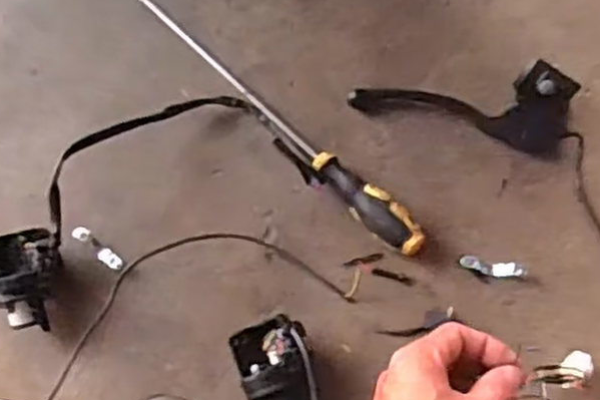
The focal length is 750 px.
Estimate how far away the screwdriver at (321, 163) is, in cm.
64.3
